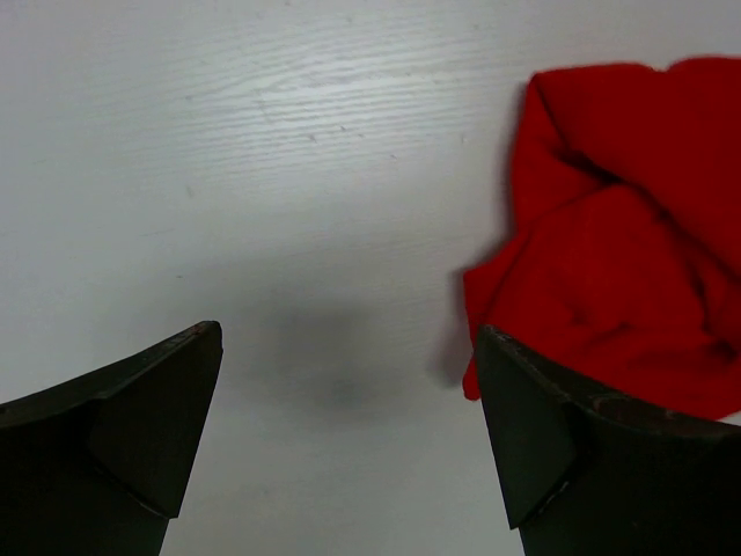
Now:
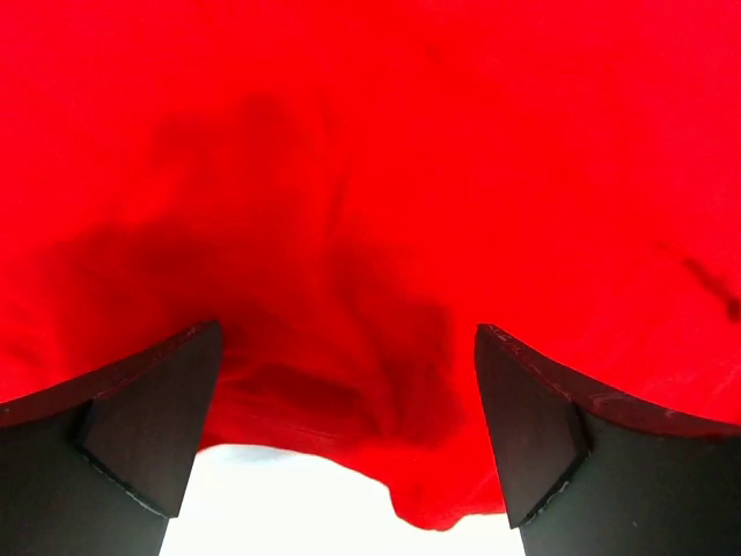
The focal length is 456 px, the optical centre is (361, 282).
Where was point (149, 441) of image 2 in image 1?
on the gripper
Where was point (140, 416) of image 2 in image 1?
on the gripper
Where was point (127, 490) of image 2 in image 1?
on the gripper
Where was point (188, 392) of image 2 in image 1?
on the gripper
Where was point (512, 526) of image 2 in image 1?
on the gripper
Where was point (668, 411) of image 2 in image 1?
on the gripper
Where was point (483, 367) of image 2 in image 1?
on the gripper
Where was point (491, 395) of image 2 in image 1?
on the gripper
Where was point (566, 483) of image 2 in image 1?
on the gripper
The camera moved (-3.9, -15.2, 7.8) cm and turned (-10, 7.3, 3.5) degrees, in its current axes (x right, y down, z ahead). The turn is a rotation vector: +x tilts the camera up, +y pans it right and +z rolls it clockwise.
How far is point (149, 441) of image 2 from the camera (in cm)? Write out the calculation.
In image 1: it moves with the camera, so can't triangulate
Depth ≈ 10.2 cm
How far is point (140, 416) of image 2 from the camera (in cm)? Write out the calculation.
In image 1: it moves with the camera, so can't triangulate
Depth ≈ 9.8 cm
